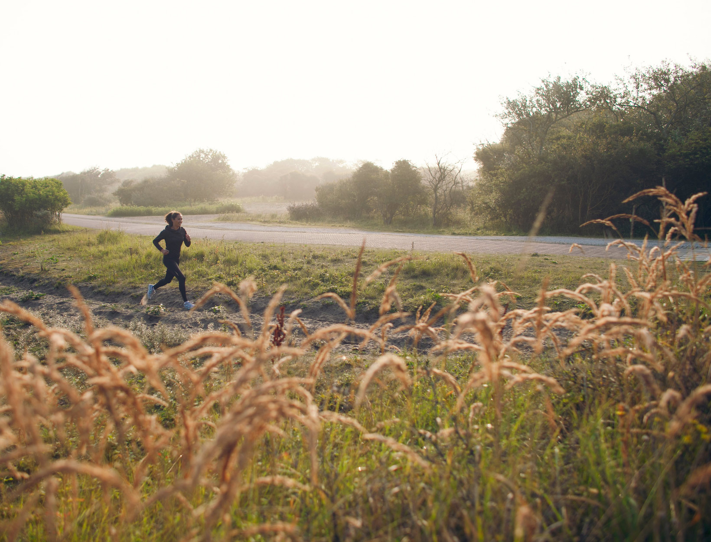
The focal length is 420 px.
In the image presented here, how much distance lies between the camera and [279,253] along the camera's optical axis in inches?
431

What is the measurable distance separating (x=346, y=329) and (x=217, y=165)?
6011 centimetres

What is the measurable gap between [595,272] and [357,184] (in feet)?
68.3

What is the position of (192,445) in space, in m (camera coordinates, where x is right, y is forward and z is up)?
(-0.57, 1.48, -0.61)

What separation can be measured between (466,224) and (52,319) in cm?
1842

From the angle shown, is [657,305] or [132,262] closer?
[657,305]

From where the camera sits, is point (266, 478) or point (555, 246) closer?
point (266, 478)

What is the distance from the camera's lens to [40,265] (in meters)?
10.8

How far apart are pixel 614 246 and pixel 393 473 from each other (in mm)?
12810

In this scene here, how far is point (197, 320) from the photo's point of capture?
21.5ft

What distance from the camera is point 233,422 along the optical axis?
3.37 feet

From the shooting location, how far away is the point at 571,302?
6113 mm

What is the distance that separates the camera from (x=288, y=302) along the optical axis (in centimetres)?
718

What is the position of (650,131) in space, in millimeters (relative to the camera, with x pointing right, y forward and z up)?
(12647, 18109, 5985)

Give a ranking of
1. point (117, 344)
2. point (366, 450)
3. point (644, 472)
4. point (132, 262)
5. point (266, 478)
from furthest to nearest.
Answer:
point (132, 262), point (117, 344), point (366, 450), point (644, 472), point (266, 478)

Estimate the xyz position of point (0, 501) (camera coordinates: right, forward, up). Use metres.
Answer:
(-1.94, 2.30, -1.26)

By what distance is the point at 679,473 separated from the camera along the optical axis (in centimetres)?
165

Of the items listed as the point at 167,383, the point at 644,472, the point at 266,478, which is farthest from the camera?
the point at 167,383

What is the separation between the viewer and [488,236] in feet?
53.0

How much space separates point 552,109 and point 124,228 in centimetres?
2350

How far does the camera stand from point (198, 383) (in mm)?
1304

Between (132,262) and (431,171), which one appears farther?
(431,171)

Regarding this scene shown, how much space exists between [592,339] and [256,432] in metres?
1.98
